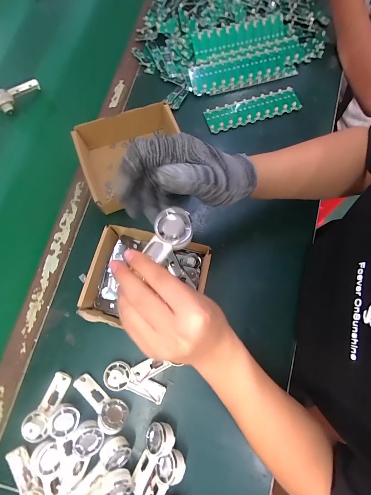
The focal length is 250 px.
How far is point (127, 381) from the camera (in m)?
0.353
